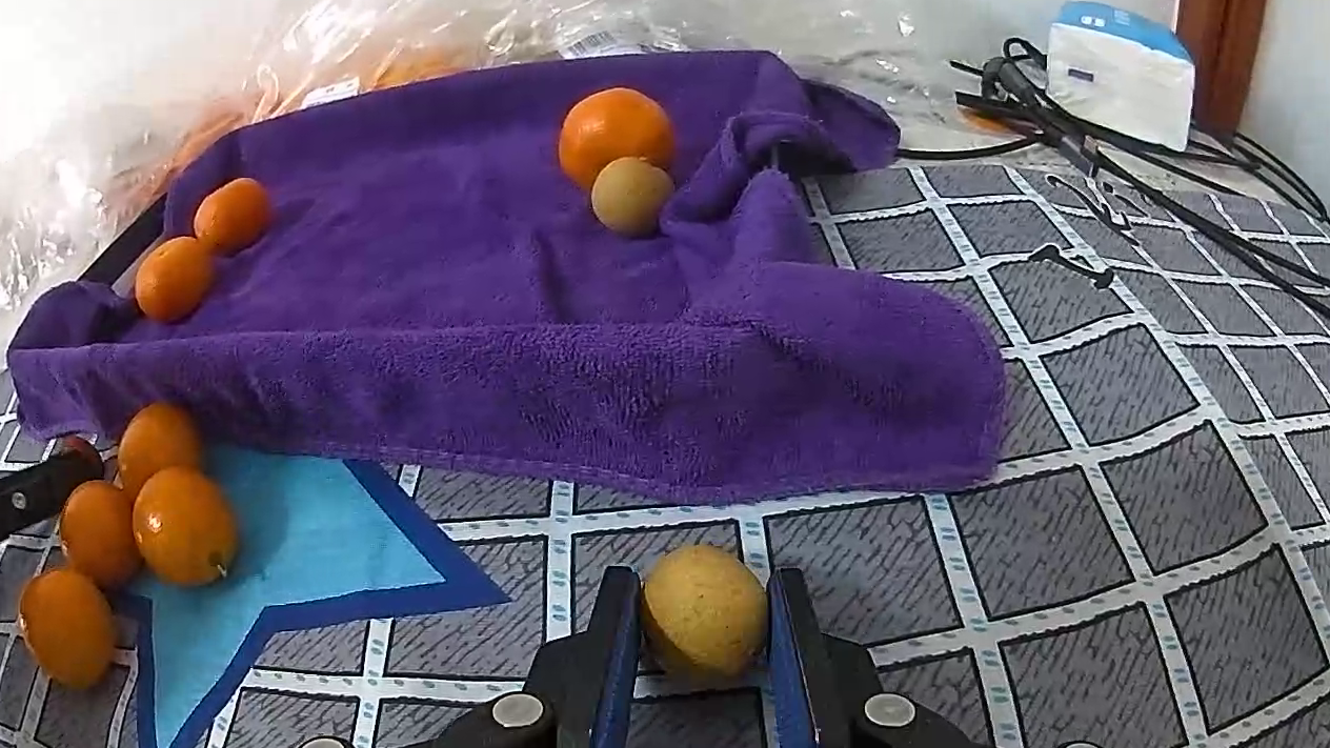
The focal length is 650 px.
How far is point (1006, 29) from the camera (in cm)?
38.4
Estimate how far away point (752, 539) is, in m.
0.138
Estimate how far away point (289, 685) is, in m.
0.118
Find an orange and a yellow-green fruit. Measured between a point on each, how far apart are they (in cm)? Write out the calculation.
Orange: pixel (617, 121), depth ≈ 20.7 cm
Yellow-green fruit: pixel (704, 601), depth ≈ 10.7 cm
Difference across the image ≈ 13.8 cm
Depth difference = 20.7 − 10.7 = 10.0 cm
Distance = √(difference across the image² + depth difference²) = √(13.8² + 10.0²) = 17.0 cm
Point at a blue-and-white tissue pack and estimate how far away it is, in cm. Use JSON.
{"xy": [1120, 69], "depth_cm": 25.9}
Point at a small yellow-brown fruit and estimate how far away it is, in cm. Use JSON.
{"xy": [628, 193], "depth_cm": 19.8}
